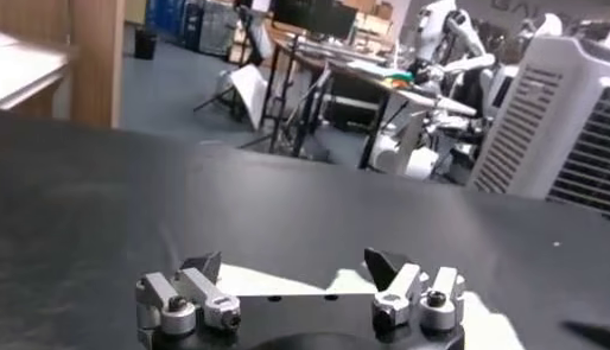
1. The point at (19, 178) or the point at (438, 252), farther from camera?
The point at (438, 252)
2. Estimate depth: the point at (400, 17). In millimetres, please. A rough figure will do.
7556 mm
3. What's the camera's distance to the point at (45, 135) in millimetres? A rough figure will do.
501 mm
